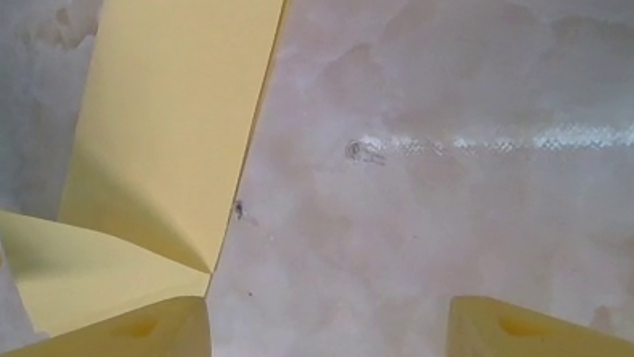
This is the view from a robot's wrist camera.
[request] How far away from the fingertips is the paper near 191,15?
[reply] 6.1 in.
